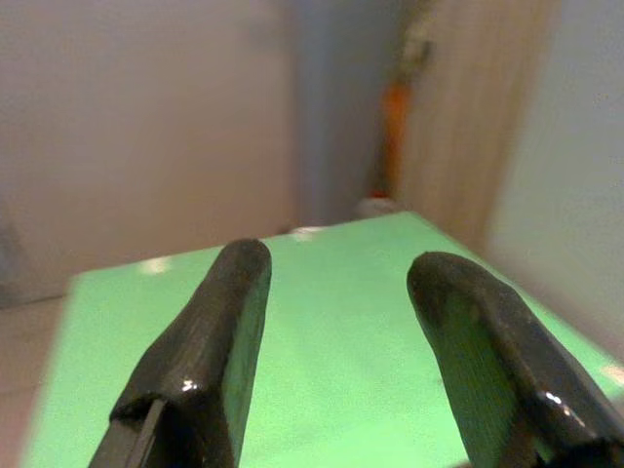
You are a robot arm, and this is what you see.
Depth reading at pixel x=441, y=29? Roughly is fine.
0.85 meters
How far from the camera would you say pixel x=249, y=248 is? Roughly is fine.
0.10 meters
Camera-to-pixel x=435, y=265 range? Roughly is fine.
0.09 meters
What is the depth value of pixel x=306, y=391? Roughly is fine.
0.42 meters
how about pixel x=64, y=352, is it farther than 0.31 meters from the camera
yes
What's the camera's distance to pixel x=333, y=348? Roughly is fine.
0.47 meters
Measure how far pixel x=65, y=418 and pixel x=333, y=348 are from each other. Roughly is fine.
0.28 meters
